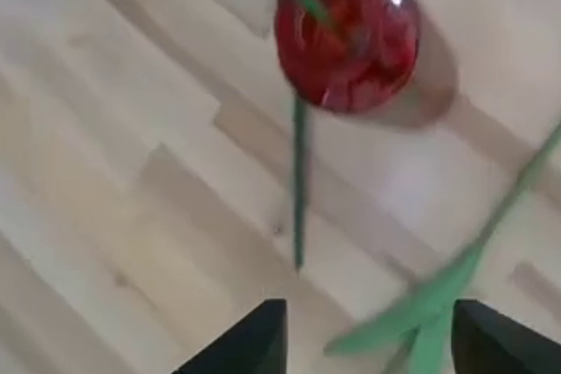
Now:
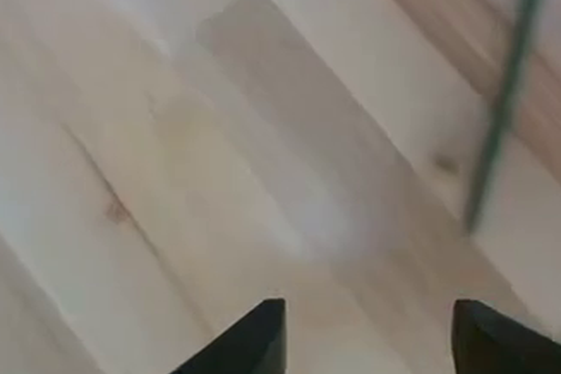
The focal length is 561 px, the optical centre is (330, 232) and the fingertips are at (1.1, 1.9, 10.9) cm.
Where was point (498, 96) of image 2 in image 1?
[297, 187]
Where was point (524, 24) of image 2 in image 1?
[299, 138]
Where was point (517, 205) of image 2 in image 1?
[321, 248]
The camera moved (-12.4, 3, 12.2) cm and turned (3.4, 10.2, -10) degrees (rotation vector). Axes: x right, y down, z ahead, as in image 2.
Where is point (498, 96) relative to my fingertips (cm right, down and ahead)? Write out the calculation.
Same point in image 1: (297, 187)
Lens distortion: small
With the camera's turn undone = (297, 187) rotated by (-3.4, -10.2, 10) degrees = (201, 206)
Shift in x = 201 - 498 = -297 px
Pixels from centre = 201 - 330 = -129 px
Depth = (focal length * move right - pixels from centre * move ahead) / shift = (561 * (-12.4) - (-129) * 12.2) / (-297) = (-6956.4 - (-1573.8)) / (-297) = -5382.6 / (-297) = 18.1 cm
Right of the camera = (x - centre x) * depth / focal length = (498 - 330) * 18.1 / 561 = 5.4 cm
Down from the camera = (y - centre y) * depth / focal length = (96 - 232) * 18.1 / 561 = -4.4 cm
From the fingertips = (right, down, depth) - fingertips = (5.4, -4.4, 18.1) - (1.1, 1.9, 10.9) = (4.3, -6.3, 7.2) cm
Between the fingers? no
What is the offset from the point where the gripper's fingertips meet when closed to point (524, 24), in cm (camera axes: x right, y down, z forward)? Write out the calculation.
Same point in image 1: (299, 138)
Lens distortion: small
With the camera's turn undone = (299, 138) rotated by (-3.4, -10.2, 10) degrees = (212, 157)
Shift in x = 212 - 524 = -312 px
Pixels from centre = 212 - 330 = -118 px
Depth = (focal length * move right - pixels from centre * move ahead) / shift = (561 * (-12.4) - (-118) * 12.2) / (-312) = (-6956.4 - (-1439.6)) / (-312) = -5516.8 / (-312) = 17.7 cm
Right of the camera = (x - centre x) * depth / focal length = (524 - 330) * 17.7 / 561 = 6.1 cm
Down from the camera = (y - centre y) * depth / focal length = (24 - 232) * 17.7 / 561 = -6.6 cm
From the fingertips = (right, down, depth) - fingertips = (6.1, -6.6, 17.7) - (1.1, 1.9, 10.9) = (5.0, -8.5, 6.8) cm
Between the fingers? no
